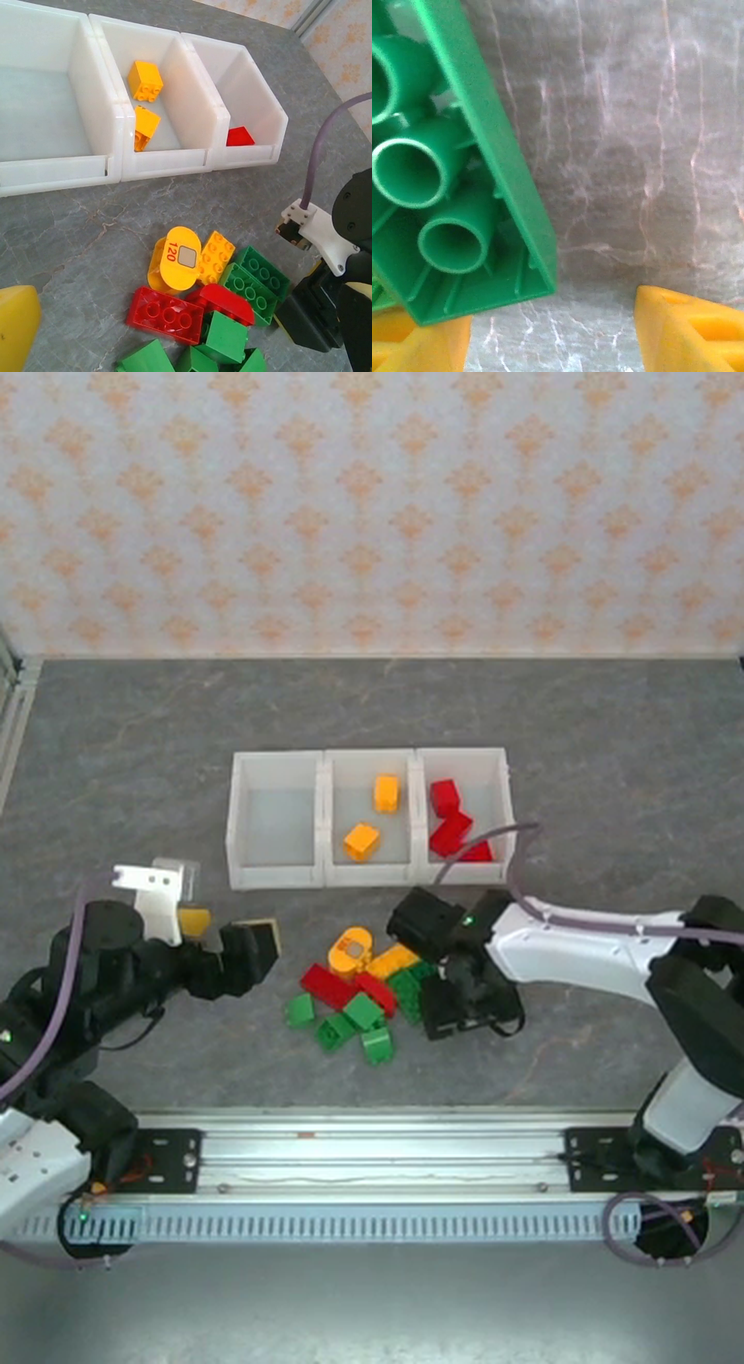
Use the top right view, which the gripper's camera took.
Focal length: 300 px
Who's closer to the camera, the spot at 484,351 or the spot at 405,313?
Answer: spot at 405,313
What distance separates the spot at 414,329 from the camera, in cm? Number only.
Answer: 6.3
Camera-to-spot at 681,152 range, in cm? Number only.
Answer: 7.2
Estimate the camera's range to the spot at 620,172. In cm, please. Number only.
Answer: 7.4
